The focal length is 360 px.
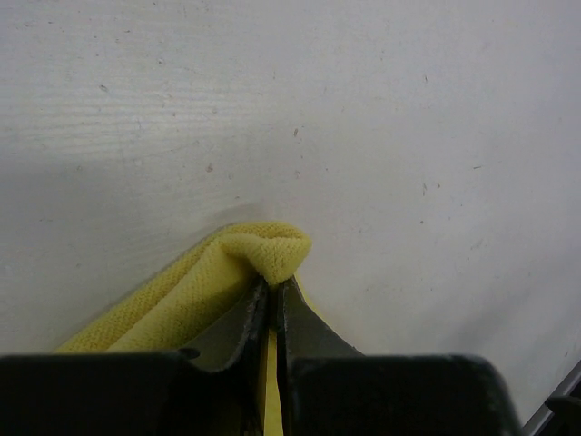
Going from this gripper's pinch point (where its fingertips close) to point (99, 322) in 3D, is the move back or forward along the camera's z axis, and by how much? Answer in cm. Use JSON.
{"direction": "back", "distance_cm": 3.0}

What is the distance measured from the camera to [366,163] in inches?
7.39

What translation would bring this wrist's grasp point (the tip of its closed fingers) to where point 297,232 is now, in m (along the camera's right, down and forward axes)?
(0.009, -0.020, 0.004)

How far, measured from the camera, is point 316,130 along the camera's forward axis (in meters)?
0.17

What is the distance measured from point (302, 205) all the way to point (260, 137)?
0.123 ft

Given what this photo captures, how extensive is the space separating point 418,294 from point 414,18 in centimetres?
16.5

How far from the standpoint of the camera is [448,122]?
0.745ft

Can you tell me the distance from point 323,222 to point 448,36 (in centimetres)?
14.7

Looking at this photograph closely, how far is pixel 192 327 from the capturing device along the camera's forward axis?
5.04 inches

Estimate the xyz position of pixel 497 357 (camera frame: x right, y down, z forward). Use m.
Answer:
(0.174, 0.118, 0.303)

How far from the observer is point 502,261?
11.43 inches

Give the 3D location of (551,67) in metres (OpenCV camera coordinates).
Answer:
(0.224, -0.134, 0.307)

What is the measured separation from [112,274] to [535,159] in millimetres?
337

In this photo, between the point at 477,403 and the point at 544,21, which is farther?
the point at 544,21

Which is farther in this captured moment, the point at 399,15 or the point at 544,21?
the point at 544,21

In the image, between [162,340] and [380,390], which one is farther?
[162,340]

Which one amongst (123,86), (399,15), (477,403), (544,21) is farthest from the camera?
(544,21)

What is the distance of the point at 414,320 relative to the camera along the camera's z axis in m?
0.23

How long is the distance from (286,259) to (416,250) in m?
0.12

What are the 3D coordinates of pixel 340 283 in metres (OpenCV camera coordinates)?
(0.023, 0.033, 0.186)

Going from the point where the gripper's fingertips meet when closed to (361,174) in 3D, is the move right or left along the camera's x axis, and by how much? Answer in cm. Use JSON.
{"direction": "right", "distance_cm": 4.3}

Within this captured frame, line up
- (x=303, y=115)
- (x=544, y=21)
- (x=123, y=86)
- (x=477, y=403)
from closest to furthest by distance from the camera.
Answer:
(x=477, y=403) → (x=123, y=86) → (x=303, y=115) → (x=544, y=21)

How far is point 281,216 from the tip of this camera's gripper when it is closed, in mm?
29

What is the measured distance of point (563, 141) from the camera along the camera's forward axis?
1.109ft

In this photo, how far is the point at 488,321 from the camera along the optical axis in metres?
0.29

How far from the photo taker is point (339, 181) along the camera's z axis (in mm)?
178
